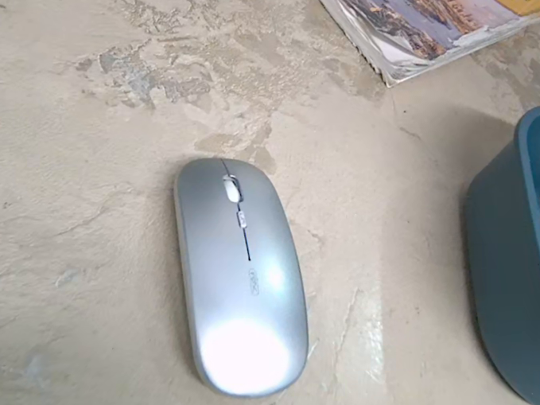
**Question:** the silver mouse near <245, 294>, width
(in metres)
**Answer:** 0.053 metres.

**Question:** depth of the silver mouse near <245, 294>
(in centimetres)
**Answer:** 23.2 centimetres.

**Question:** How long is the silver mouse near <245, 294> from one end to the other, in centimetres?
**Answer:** 10.3 centimetres.

